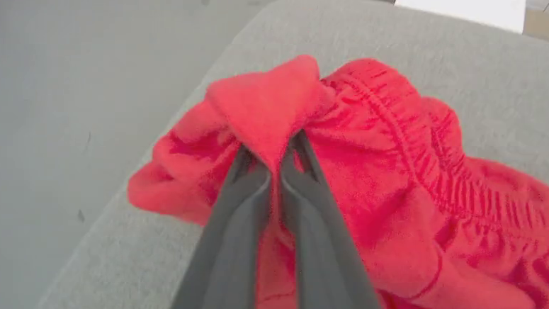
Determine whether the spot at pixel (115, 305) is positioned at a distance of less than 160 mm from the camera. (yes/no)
no

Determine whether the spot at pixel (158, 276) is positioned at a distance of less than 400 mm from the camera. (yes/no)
yes

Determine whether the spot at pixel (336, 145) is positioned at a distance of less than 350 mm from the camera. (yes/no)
yes

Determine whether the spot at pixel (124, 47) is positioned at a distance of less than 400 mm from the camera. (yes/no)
no

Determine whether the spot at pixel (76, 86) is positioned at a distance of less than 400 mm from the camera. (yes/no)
no

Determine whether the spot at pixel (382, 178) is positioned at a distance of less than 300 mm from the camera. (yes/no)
yes

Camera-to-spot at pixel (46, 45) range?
Approximately 865 mm.

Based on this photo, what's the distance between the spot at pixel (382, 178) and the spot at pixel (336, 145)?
26 mm

